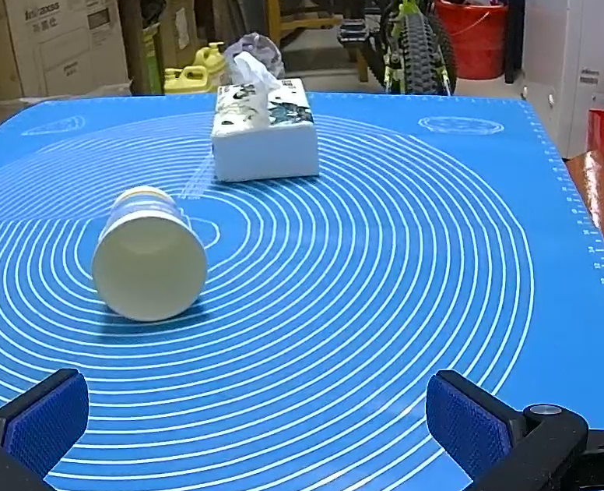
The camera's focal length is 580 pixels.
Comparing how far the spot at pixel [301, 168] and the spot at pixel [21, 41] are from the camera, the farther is the spot at pixel [21, 41].
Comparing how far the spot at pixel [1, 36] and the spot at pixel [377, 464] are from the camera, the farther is the spot at pixel [1, 36].
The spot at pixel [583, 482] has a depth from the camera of 84 millimeters.
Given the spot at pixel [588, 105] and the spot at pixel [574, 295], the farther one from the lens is the spot at pixel [588, 105].
